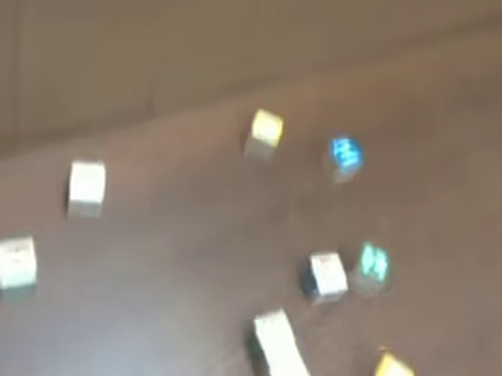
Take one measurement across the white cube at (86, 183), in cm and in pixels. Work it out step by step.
True size ≈ 4.9 cm
Opposite edges: (86, 162), (86, 215)
Apparent size = 215 − 162 = 53 px
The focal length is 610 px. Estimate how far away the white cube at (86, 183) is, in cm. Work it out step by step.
Depth = focal length × true size / apparent size = 610 × 4.9 / 53 = 56.4 cm
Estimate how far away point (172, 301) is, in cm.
55.1
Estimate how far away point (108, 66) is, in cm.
57.2
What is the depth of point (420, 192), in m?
0.705
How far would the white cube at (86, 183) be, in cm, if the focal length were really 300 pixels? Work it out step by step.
Depth = focal length × true size / apparent size = 300 × 4.9 / 53 = 27.7 cm
